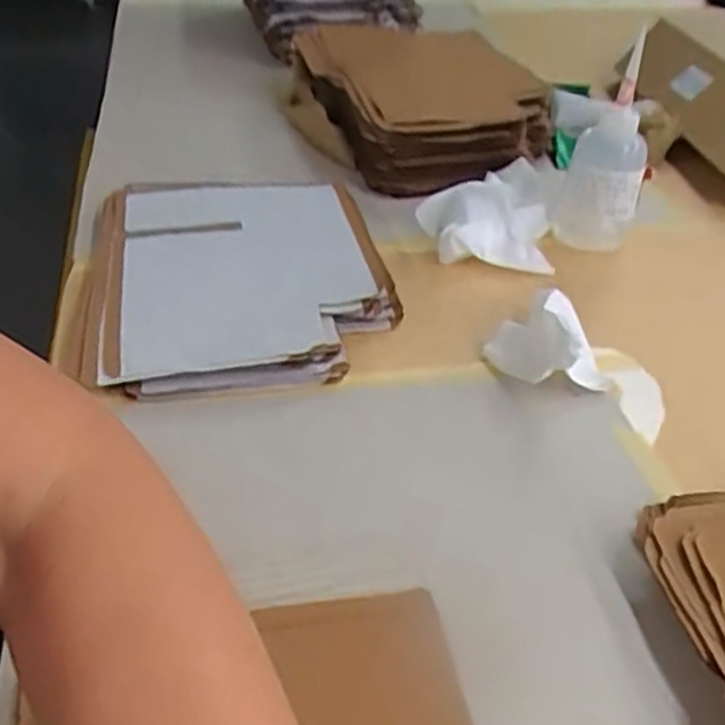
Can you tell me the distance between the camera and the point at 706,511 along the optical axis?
1.336 ft

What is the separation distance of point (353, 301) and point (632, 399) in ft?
0.657

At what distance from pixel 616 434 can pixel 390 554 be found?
0.564 ft

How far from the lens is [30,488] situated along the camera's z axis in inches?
8.60

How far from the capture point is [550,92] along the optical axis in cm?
76.9

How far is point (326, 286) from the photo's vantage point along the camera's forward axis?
54.4cm

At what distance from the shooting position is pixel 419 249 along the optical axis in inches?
24.98

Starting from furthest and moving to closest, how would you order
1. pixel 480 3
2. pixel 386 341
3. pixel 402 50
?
pixel 480 3 → pixel 402 50 → pixel 386 341

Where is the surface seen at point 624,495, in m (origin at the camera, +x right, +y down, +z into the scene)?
(0.155, 0.078, 0.455)

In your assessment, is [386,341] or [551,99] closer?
[386,341]

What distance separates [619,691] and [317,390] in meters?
0.251

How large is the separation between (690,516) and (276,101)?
0.650m

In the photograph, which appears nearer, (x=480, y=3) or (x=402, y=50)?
(x=402, y=50)

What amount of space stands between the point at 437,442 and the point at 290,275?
170mm

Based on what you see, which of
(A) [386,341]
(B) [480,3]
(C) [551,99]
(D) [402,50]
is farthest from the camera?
(B) [480,3]

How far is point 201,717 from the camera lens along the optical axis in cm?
20.5

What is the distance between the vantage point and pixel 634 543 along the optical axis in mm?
424

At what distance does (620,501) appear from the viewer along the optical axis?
45.3 cm

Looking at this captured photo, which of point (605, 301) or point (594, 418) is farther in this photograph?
point (605, 301)

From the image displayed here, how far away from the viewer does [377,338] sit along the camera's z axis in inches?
21.89

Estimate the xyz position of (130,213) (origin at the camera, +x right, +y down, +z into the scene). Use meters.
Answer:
(-0.190, -0.122, 0.628)

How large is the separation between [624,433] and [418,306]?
17.6 cm

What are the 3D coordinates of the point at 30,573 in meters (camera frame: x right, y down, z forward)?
(-0.096, 0.061, 0.222)
